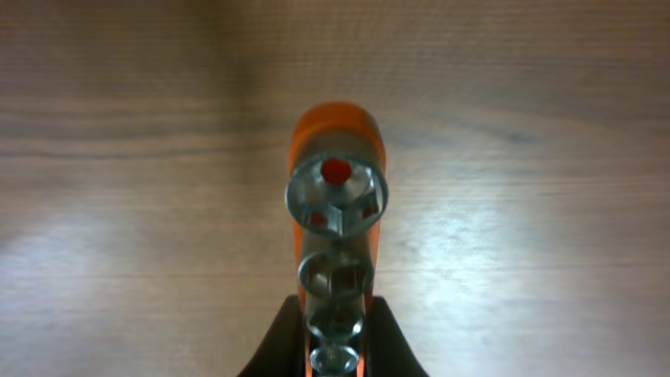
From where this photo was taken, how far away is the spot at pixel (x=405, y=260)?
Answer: About 187 millimetres
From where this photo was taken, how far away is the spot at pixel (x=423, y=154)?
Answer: About 160 millimetres
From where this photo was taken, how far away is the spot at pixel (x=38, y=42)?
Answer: About 138 millimetres
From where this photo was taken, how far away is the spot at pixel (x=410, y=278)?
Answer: About 192 millimetres
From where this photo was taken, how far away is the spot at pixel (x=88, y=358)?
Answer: About 223 millimetres
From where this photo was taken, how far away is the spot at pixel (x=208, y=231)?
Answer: About 178 millimetres
